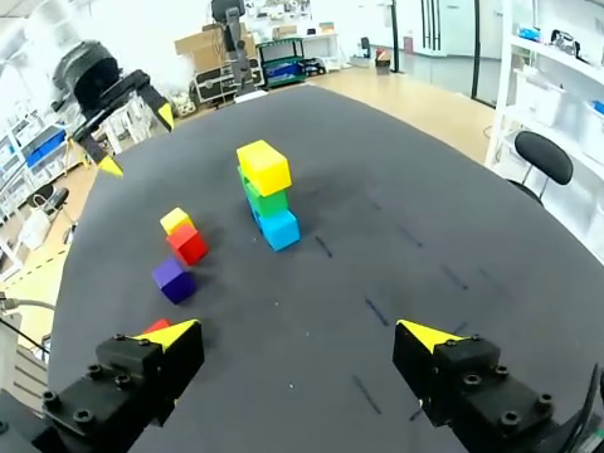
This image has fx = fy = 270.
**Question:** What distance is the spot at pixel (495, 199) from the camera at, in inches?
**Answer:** ~11.2 inches

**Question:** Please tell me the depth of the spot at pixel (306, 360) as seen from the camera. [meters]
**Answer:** ~0.187 meters

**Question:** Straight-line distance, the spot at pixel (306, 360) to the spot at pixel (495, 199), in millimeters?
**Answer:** ~306 millimeters

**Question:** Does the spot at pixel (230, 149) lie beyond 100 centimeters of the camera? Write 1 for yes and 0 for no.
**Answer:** 0

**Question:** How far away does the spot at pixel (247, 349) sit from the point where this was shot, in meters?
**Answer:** ~0.200 meters

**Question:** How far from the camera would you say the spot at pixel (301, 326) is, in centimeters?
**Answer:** ~21.0 centimeters

